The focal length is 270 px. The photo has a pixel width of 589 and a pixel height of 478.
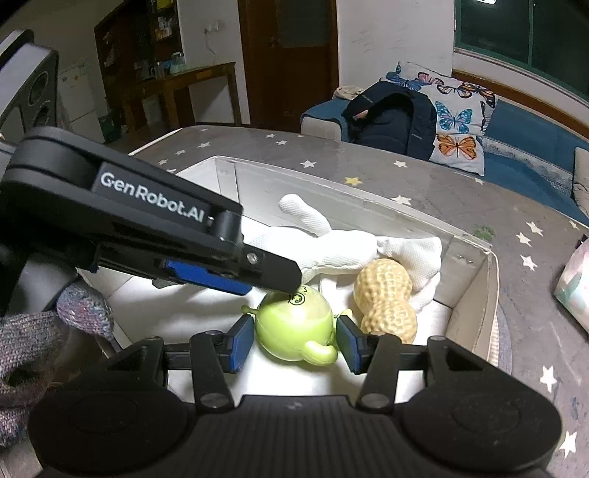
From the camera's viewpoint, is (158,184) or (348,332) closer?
(158,184)

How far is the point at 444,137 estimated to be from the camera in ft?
3.656

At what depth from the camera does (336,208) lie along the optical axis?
0.218 m

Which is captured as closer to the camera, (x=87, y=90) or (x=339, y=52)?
(x=339, y=52)

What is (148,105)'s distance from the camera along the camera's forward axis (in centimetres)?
312.7

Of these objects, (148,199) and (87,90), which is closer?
(148,199)

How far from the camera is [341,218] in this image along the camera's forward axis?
0.220 meters

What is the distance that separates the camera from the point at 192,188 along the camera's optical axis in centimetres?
7.8

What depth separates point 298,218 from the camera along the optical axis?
0.194 m

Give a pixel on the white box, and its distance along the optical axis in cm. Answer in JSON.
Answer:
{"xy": [475, 309], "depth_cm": 14.6}

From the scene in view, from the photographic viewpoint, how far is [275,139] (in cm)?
49.5

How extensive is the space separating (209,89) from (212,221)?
280.6 centimetres

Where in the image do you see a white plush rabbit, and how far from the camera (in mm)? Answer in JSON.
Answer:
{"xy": [342, 249], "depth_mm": 197}

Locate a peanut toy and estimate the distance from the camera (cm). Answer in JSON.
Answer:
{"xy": [388, 300], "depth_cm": 16.1}

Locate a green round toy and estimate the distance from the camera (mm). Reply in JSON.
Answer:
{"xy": [292, 327], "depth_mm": 145}

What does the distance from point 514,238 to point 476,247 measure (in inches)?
7.09

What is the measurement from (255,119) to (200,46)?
1.001m

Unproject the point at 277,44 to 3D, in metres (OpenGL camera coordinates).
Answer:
(-0.151, 1.857, -1.883)

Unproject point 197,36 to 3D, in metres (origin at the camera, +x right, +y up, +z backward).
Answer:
(-0.919, 2.090, -1.865)

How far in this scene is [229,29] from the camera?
171.1cm

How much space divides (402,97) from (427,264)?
1.058 m
